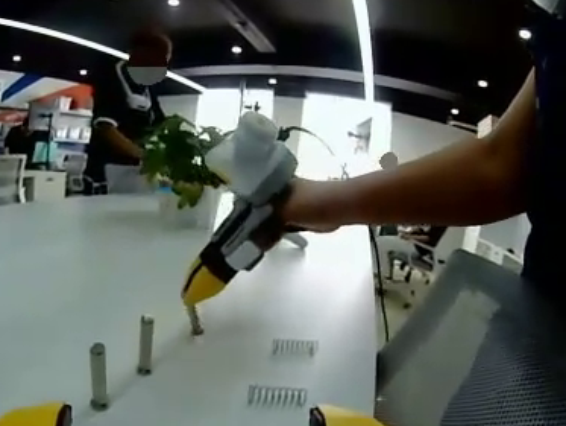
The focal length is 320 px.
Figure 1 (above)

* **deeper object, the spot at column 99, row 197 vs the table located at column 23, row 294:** the spot at column 99, row 197
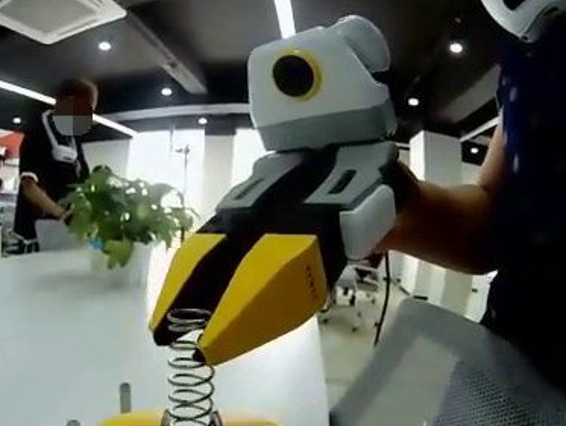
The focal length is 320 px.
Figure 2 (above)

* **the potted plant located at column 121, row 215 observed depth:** 74.0 cm
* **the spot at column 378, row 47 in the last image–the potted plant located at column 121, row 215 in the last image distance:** 74.4 cm
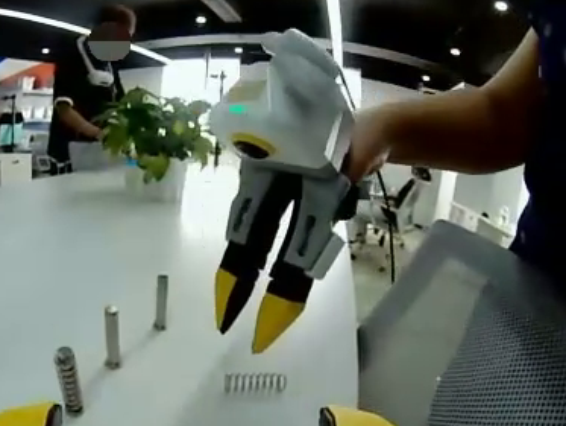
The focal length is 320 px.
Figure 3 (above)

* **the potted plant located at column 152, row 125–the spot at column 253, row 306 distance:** 59.1 cm
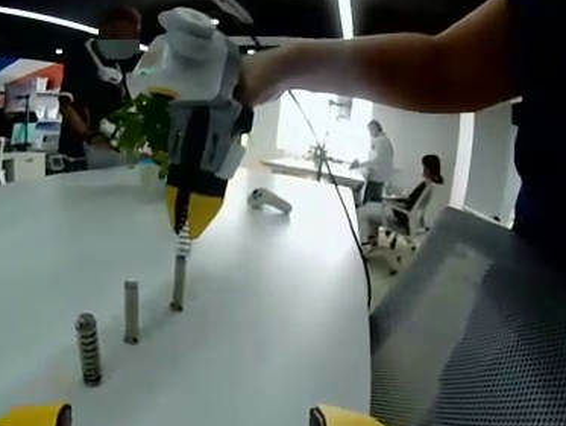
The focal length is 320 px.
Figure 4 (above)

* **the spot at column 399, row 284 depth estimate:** 37.0 cm
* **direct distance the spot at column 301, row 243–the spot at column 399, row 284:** 28.8 cm
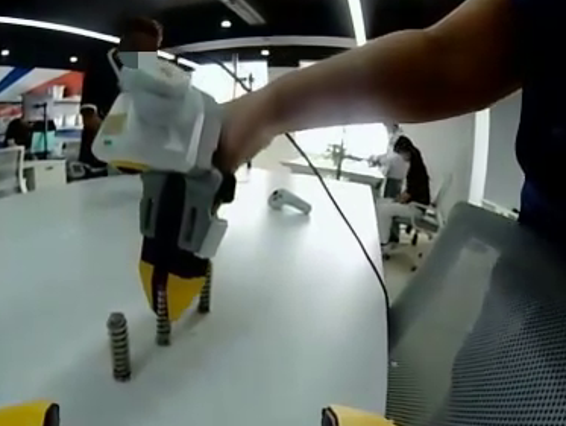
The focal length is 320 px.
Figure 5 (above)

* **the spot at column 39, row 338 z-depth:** 22.4 cm
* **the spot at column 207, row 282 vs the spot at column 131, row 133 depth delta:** 14.1 cm
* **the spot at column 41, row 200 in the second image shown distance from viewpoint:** 118.7 cm
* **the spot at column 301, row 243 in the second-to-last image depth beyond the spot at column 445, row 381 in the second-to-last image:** 42.4 cm
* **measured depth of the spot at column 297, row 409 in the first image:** 24.4 cm
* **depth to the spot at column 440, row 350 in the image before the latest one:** 24.3 cm
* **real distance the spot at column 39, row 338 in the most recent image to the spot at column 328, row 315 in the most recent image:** 31.8 cm
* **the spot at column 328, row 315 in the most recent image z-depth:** 36.3 cm
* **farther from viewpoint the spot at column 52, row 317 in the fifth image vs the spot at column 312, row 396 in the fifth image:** the spot at column 52, row 317 in the fifth image
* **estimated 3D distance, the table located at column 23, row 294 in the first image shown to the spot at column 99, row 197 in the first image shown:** 110.3 cm
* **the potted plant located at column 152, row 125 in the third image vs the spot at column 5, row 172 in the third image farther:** the spot at column 5, row 172 in the third image
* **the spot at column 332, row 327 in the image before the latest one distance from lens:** 33.8 cm
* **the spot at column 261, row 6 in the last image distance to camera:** 387.6 cm
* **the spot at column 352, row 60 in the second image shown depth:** 15.3 cm
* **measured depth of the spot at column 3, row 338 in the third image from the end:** 20.4 cm
